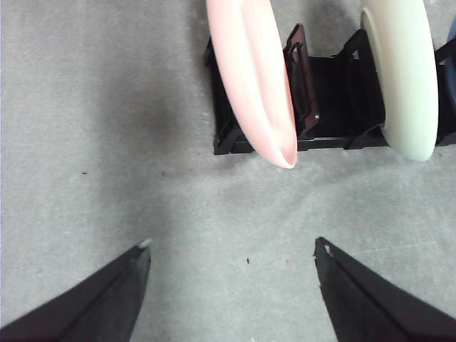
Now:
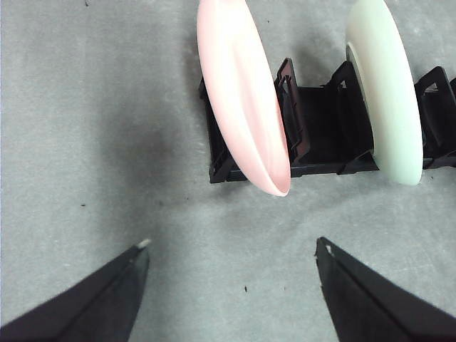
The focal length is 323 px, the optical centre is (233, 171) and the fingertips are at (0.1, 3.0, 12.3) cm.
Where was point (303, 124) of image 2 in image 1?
[313, 94]
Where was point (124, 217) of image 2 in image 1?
[126, 187]
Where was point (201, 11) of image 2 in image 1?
out of view
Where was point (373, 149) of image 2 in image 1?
[384, 122]
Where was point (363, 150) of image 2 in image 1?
[372, 124]
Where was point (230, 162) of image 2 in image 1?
[235, 133]
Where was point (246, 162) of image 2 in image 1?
[253, 130]
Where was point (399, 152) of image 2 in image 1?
[411, 126]
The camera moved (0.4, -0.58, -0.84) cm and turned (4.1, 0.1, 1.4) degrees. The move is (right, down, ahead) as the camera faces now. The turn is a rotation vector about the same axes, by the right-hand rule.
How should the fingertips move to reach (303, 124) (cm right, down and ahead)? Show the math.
In image 1: (313, 94)
Lens distortion: small
Without the rotation = (313, 94) rotated by (-4.1, -0.1, -1.4) degrees = (310, 116)
Disparity in y = 116 - 124 = -8 px, too small to triangulate
Depth ≈ 32.3 cm
Right of the camera = (x - centre x) · depth / focal length = (303 - 233) · 32.3 / 323 = 7.0 cm
Down from the camera = (y - centre y) · depth / focal length = (124 - 171) · 32.3 / 323 = -4.7 cm
Offset = (right, down, depth) - fingertips = (7.0, -4.7, 32.3) - (0.1, 3.0, 12.3) = (6.9, -7.7, 20.0) cm
Is that point where the fingertips would close? no
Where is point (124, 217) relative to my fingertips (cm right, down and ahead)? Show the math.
In image 1: (126, 187)
Lens distortion: small
Without the rotation = (126, 187) rotated by (-4.1, -0.1, -1.4) degrees = (125, 213)
Disparity in y = 213 - 217 = -4 px, too small to triangulate
Depth ≈ 32.0 cm
Right of the camera = (x - centre x) · depth / focal length = (124 - 233) · 32.0 / 323 = -10.8 cm
Down from the camera = (y - centre y) · depth / focal length = (217 - 171) · 32.0 / 323 = 4.6 cm
Offset = (right, down, depth) - fingertips = (-10.8, 4.6, 32.0) - (0.1, 3.0, 12.3) = (-10.9, 1.6, 19.7) cm
Is that point where the fingertips would close? no
